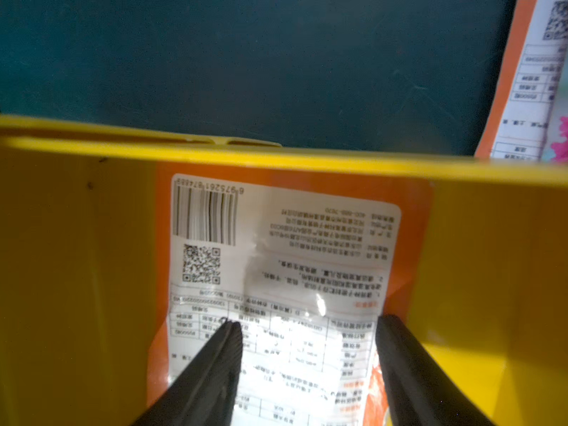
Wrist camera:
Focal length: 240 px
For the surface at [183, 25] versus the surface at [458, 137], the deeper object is the surface at [183, 25].
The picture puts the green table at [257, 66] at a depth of 0.17 m.
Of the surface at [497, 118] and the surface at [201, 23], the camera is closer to the surface at [497, 118].
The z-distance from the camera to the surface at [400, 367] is 0.08 m.
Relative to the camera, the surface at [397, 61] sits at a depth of 0.14 m.
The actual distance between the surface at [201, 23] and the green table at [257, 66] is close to 0.06 m.
